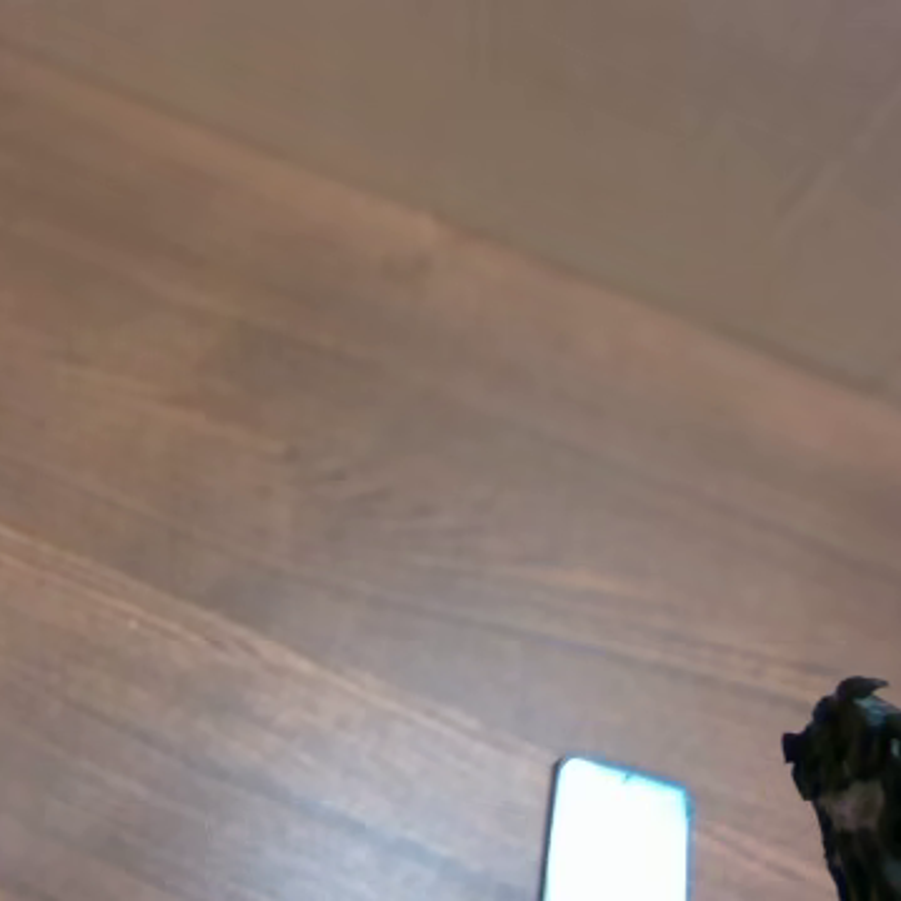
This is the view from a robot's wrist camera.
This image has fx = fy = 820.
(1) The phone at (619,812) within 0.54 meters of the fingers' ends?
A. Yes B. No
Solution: A
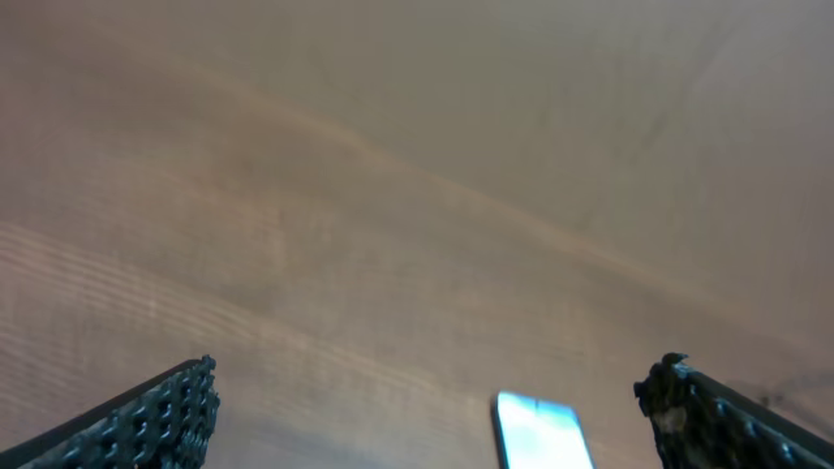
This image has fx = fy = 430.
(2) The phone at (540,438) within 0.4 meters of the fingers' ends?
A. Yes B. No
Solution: A
